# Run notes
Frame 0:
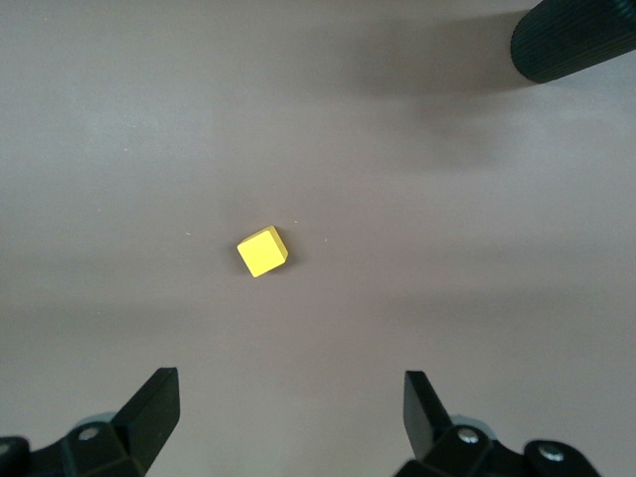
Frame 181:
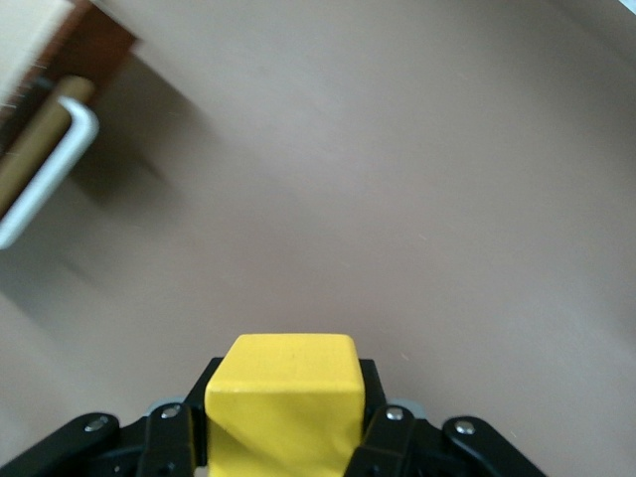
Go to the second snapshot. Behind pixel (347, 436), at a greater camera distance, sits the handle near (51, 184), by 0.238 m.
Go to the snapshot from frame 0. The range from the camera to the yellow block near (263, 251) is 0.509 m.
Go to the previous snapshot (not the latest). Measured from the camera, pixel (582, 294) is 0.572 m away.
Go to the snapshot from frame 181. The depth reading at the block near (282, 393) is 0.113 m.
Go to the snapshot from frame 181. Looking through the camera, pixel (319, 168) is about 0.461 m away.
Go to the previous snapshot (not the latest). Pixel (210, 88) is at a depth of 0.521 m.
